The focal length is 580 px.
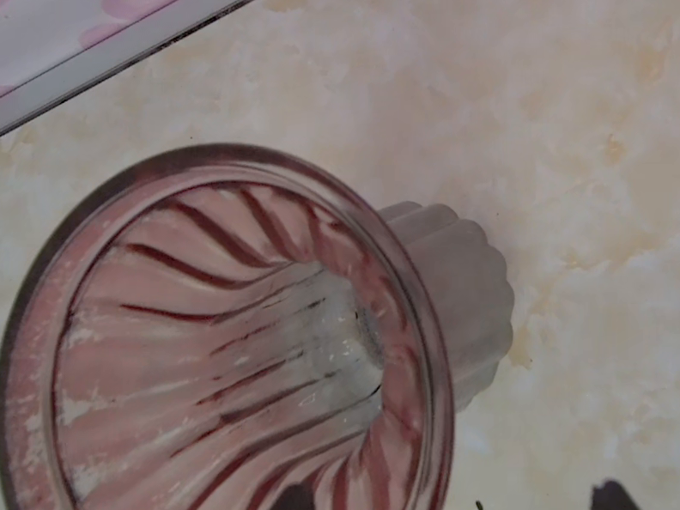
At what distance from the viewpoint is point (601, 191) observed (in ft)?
0.951

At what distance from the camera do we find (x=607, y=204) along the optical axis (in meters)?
0.289

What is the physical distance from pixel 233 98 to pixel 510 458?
0.253 m

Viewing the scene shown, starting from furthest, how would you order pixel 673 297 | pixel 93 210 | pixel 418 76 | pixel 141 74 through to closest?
pixel 141 74 > pixel 418 76 > pixel 673 297 > pixel 93 210

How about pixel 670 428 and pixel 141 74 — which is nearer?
pixel 670 428

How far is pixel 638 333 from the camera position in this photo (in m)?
0.284

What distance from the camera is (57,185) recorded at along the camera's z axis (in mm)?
405

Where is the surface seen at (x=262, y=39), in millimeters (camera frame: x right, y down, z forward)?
(-45, -125, 358)

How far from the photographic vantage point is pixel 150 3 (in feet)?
1.299

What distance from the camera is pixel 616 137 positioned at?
28.7 centimetres

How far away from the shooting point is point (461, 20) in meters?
0.316

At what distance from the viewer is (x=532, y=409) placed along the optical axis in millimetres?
303

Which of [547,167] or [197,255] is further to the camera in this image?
[547,167]

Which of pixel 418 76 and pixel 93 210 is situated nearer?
pixel 93 210

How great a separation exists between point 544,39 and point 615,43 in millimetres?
39

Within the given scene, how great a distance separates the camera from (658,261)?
0.920 feet

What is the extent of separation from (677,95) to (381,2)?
0.580ft

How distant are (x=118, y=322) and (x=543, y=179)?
0.228m

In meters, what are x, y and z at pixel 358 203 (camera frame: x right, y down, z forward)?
(0.005, -0.010, 0.117)

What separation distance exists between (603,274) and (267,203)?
0.732ft

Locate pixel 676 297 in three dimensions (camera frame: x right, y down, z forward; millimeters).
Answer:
(176, 22, 278)

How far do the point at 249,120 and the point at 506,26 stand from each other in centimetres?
16.3

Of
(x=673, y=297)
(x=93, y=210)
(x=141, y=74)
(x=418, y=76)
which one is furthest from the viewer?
(x=141, y=74)
